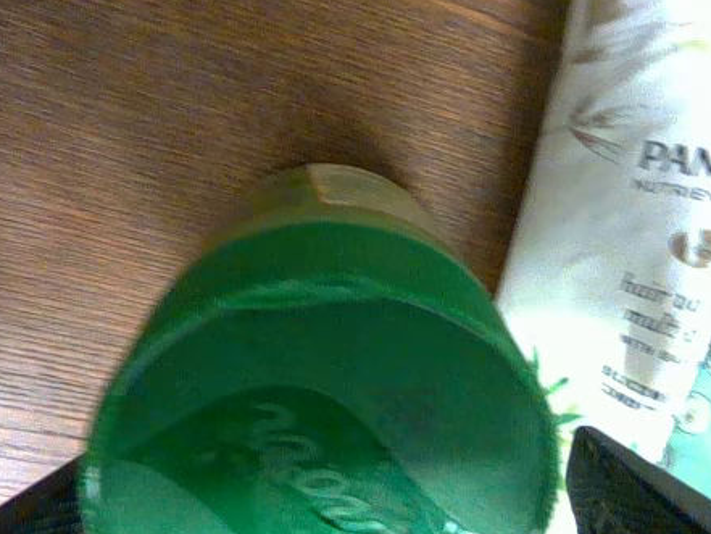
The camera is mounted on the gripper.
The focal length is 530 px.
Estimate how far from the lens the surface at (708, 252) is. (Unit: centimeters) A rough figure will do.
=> Around 11 cm
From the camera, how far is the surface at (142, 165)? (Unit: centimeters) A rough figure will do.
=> Around 14 cm
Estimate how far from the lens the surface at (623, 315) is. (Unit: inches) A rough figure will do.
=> Around 4 in
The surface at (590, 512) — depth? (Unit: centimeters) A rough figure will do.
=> Around 8 cm
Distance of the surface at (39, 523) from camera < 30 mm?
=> No
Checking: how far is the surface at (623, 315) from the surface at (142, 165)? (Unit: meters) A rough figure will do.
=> Around 0.12 m
